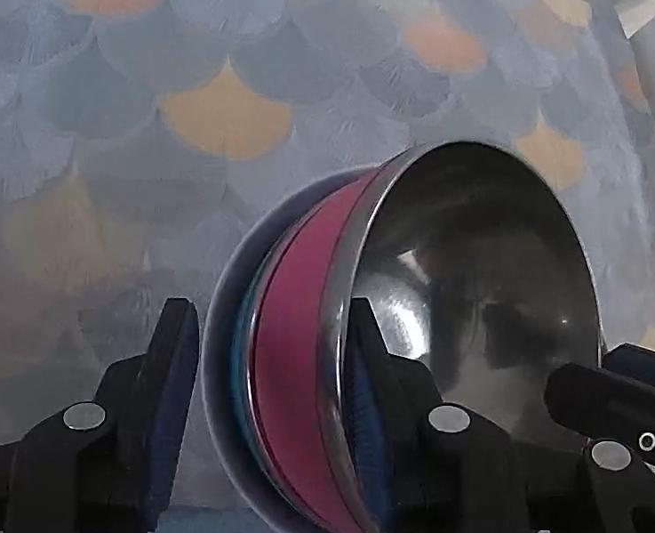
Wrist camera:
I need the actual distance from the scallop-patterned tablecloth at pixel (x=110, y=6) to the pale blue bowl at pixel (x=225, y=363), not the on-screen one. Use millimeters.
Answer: Straight line: 187 mm.
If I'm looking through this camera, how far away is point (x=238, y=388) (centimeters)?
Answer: Roughly 14.7 cm from the viewpoint.
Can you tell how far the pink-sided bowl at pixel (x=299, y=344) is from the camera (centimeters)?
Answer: I'd estimate 12.5 cm.
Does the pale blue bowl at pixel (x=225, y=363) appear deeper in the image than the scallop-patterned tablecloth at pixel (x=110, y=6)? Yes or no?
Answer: no
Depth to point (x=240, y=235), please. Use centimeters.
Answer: The camera is 22.9 cm from point (x=240, y=235).
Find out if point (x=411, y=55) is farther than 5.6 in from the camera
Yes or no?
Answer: yes
